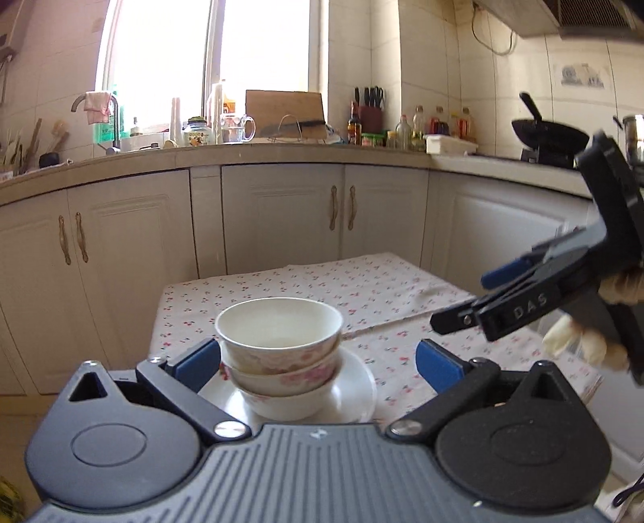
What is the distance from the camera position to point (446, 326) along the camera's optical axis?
0.19 metres

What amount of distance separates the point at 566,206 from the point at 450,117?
0.89 metres

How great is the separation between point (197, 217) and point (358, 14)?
1.41m

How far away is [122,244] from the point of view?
0.70 meters

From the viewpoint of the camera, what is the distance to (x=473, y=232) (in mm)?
917

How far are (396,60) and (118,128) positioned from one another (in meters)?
1.24

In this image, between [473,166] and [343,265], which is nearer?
[343,265]

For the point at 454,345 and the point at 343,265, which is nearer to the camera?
the point at 454,345

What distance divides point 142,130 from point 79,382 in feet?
4.43

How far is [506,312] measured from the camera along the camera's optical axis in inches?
5.24

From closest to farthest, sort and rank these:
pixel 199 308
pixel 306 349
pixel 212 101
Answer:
1. pixel 306 349
2. pixel 199 308
3. pixel 212 101

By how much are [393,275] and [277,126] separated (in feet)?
2.83

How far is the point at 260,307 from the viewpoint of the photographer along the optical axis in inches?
11.61

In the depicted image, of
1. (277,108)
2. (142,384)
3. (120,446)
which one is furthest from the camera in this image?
(277,108)

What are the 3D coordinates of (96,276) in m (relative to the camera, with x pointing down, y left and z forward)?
(0.016, 0.637, 0.687)

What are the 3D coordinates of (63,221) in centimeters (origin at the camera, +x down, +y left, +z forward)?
(-13.6, 70.3, 59.4)

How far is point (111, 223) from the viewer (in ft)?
2.19

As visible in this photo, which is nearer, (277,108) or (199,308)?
(199,308)

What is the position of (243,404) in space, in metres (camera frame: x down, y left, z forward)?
(0.139, 0.078, 0.284)

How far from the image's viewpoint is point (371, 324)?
460 mm

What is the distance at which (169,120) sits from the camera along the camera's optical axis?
105.7 cm

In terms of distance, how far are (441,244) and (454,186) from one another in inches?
8.89

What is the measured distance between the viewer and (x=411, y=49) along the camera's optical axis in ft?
3.60
